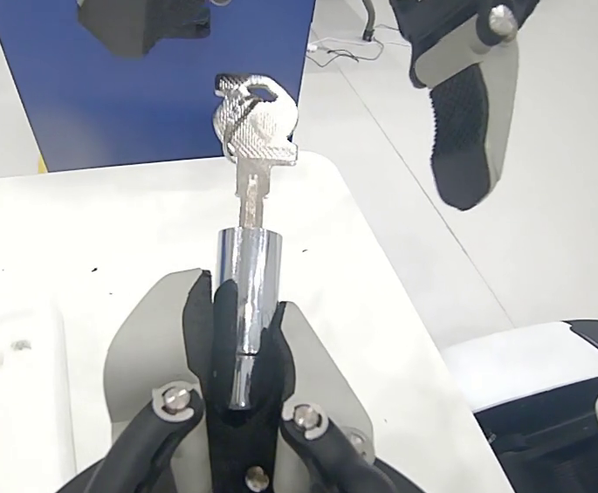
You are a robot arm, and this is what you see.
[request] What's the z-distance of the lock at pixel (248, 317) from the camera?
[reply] Approximately 11.2 centimeters.
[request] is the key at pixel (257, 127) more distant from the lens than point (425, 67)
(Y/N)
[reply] N.
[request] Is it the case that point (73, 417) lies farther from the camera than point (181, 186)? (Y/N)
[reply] N.
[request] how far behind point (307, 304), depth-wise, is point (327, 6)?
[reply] Approximately 233.4 centimeters.
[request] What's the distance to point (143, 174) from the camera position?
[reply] Approximately 60.2 centimeters.
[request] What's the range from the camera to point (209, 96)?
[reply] Approximately 62.4 centimeters.
